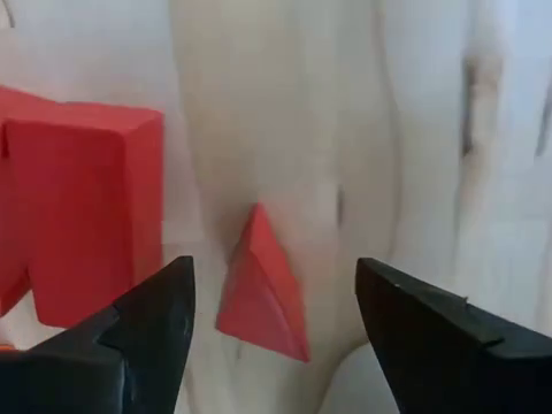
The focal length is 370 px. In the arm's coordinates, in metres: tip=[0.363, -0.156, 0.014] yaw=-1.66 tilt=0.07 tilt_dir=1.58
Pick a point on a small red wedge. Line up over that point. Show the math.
Small red wedge: pixel (262, 286)
Spot straight below the gripper: (280, 262)
Offset right in the image: about -0.006 m
Offset up in the image: about -0.004 m
Image right, in the arm's axes = (cos(yaw), sin(yaw)) = (cos(-1.66), sin(-1.66)) = (-0.089, -0.996)
Image up, in the arm's axes = (-sin(yaw), cos(yaw)) = (0.996, -0.089)
Move = offset right * image right + offset up * image up = -0.006 * (-0.089, -0.996) + (-0.004) * (0.996, -0.089) = (-0.003, 0.006) m
New position = tip + move = (0.363, -0.156) + (-0.003, 0.006) = (0.360, -0.150) m
Distance to move = sqrt((-0.003)^2 + 0.006^2) = 0.007 m
Lined up to begin with (within 0.02 m)? 0.007 < 0.02, so yes
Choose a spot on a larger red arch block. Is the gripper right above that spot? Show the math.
Larger red arch block: pixel (32, 201)
Spot straight below the gripper: (280, 262)
Offset right in the image: about -0.063 m
Offset up in the image: about 0.024 m
Image right, in the arm's axes = (cos(yaw), sin(yaw)) = (cos(-1.66), sin(-1.66)) = (-0.089, -0.996)
Image up, in the arm's axes = (-sin(yaw), cos(yaw)) = (0.996, -0.089)
Move = offset right * image right + offset up * image up = -0.063 * (-0.089, -0.996) + 0.024 * (0.996, -0.089) = (0.030, 0.061) m
New position = tip + move = (0.363, -0.156) + (0.030, 0.061) = (0.393, -0.095) m
Distance to move = sqrt(0.030^2 + 0.061^2) = 0.068 m
Lined up (within 0.02 m)? 0.068 >= 0.02, so no
